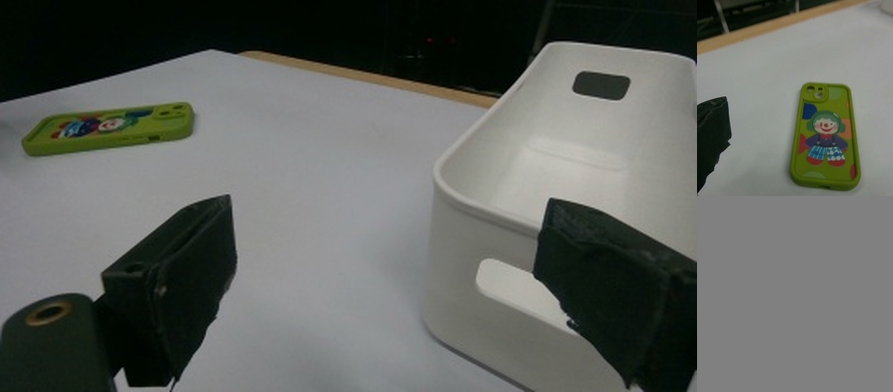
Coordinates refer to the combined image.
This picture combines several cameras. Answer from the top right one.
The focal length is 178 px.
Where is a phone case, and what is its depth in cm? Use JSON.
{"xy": [825, 135], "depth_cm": 21.6}
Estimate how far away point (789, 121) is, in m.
0.246
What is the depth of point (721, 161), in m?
0.209
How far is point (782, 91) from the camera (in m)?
0.285
